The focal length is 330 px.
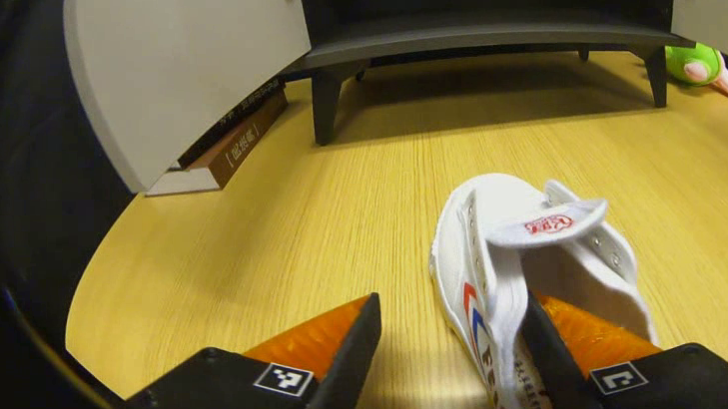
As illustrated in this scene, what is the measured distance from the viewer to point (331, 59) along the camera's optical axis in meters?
0.278

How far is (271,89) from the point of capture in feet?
1.553

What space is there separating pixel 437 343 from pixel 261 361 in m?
0.116

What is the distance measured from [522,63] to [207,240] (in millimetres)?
568

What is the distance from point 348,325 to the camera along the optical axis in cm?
12.8

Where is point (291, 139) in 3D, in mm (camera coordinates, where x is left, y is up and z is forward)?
(103, 96, 424)

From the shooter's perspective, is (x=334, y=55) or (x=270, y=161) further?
(x=270, y=161)

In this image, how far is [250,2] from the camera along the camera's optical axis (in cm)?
19.6

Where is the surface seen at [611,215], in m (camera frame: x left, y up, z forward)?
(-0.182, -0.016, 0.187)

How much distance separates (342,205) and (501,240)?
18.3cm

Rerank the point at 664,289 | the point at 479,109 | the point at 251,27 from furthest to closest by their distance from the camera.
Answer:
the point at 479,109 > the point at 251,27 > the point at 664,289

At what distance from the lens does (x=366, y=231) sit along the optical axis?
25.8 cm

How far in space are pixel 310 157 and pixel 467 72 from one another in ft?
1.024

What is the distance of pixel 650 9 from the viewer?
0.197 meters

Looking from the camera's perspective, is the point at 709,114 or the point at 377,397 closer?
the point at 377,397

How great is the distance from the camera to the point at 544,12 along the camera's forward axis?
1.015ft

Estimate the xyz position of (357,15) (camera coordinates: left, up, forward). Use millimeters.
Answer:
(36, 361, 463)

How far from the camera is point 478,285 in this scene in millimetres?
139

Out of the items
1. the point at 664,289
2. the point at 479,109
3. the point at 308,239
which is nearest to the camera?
the point at 664,289

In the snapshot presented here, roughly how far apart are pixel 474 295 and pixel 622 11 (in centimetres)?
48.6

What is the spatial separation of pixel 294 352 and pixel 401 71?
1.802ft

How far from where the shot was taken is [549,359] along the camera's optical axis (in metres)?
0.091

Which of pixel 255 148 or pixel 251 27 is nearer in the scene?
pixel 251 27
